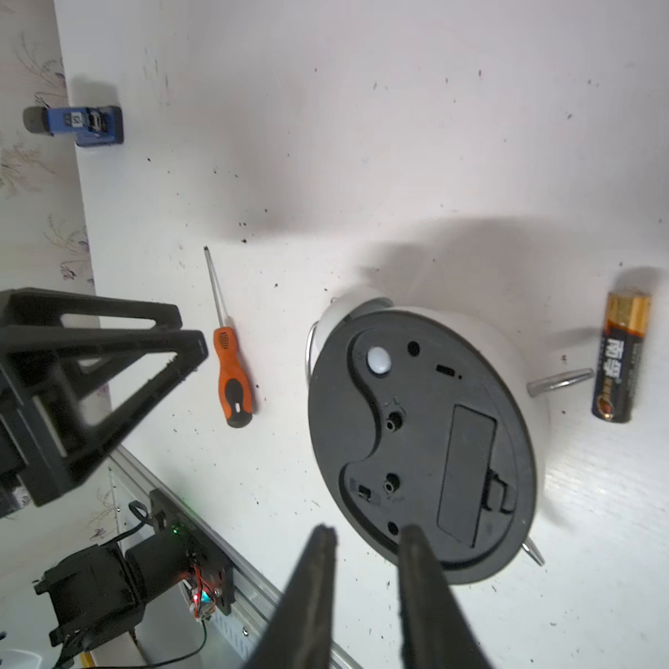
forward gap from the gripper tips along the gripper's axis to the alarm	6.4 cm.
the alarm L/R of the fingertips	Right.
